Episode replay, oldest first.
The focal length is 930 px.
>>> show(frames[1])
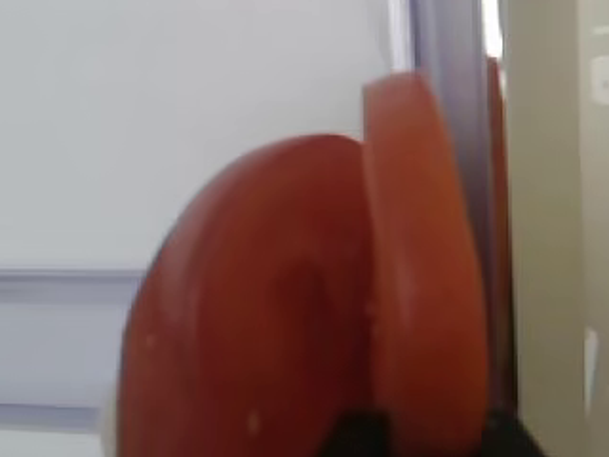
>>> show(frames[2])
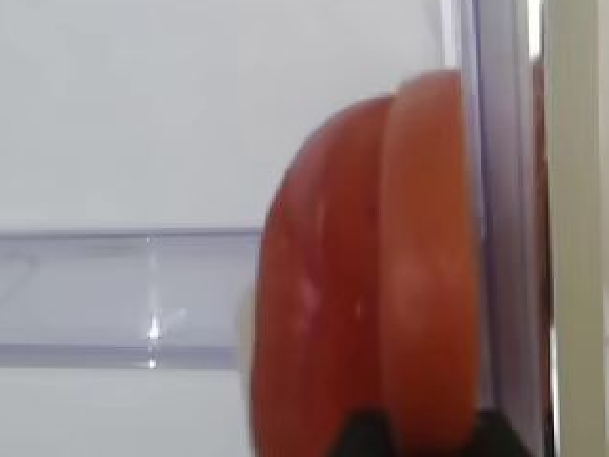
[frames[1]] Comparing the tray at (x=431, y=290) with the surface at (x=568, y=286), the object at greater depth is the surface at (x=568, y=286).
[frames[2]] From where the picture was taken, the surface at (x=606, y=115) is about 185 mm away.
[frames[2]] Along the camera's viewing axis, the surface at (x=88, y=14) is 224 mm out.
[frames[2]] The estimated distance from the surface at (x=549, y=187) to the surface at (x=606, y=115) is 19 mm.
